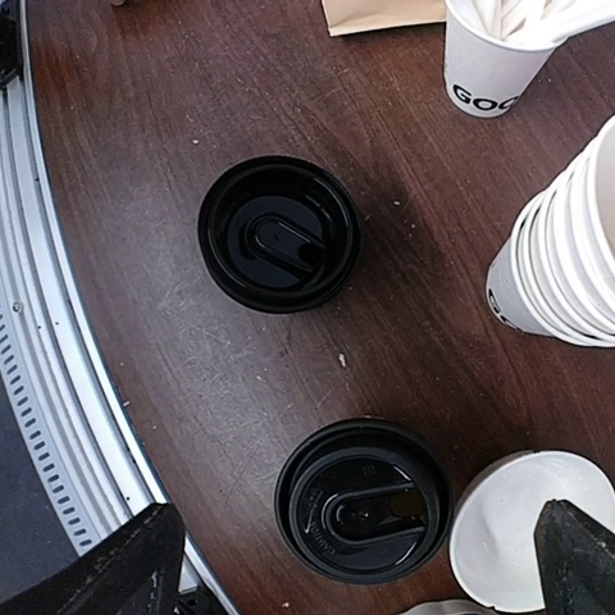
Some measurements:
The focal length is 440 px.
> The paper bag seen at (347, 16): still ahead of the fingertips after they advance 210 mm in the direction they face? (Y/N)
Y
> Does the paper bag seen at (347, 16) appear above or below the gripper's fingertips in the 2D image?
above
